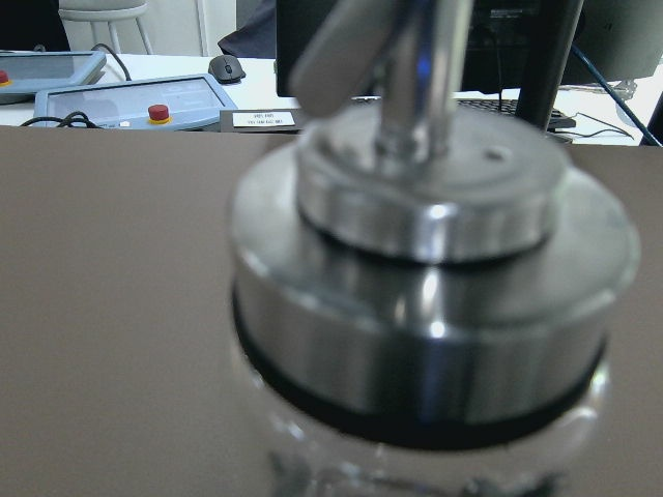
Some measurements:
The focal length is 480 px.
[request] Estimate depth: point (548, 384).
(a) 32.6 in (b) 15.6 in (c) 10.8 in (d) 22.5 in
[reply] c
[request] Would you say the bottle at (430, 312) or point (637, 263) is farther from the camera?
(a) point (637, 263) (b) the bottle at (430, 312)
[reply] a
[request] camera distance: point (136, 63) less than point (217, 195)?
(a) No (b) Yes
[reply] a
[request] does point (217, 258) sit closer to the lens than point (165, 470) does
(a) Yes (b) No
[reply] b
